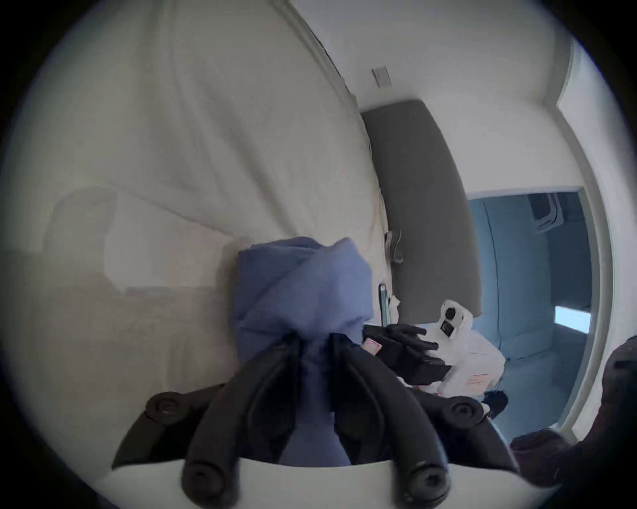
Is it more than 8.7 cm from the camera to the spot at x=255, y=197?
yes
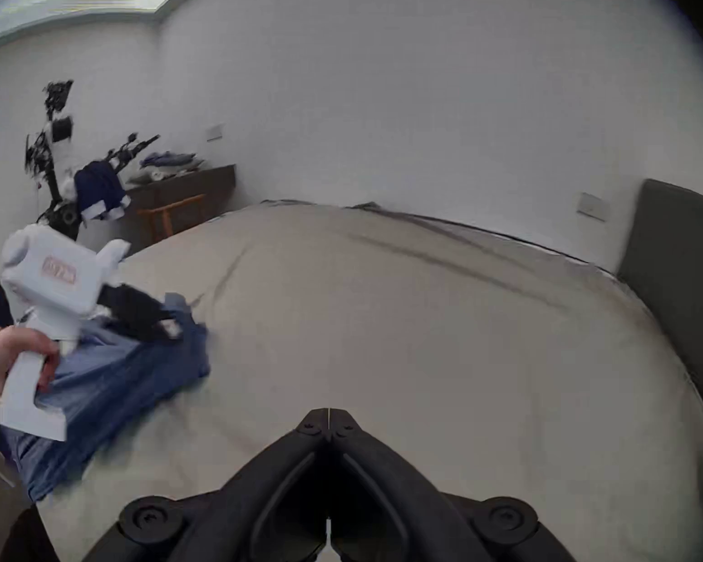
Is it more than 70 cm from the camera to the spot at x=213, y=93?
yes
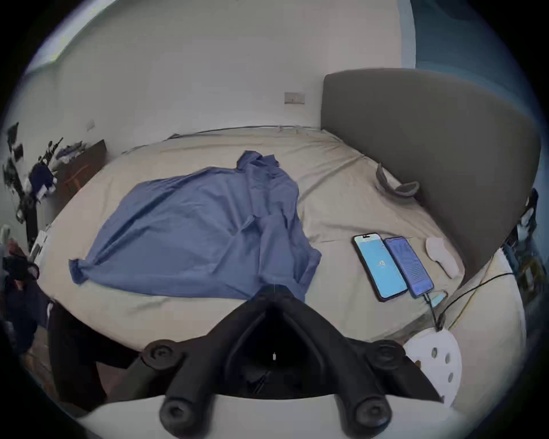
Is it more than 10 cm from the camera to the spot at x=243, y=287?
yes
